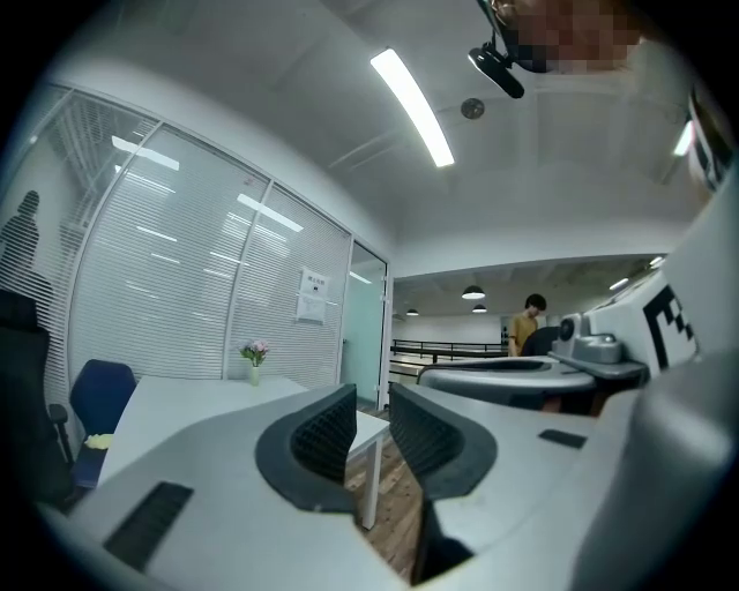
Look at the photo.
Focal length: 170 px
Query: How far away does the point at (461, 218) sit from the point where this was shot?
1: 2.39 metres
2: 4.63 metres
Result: 1
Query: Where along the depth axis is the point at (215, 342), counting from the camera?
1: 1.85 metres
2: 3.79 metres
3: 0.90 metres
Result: 3
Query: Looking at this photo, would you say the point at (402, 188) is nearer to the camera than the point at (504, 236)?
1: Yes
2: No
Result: 2
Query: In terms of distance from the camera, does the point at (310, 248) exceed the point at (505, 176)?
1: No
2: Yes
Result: 1
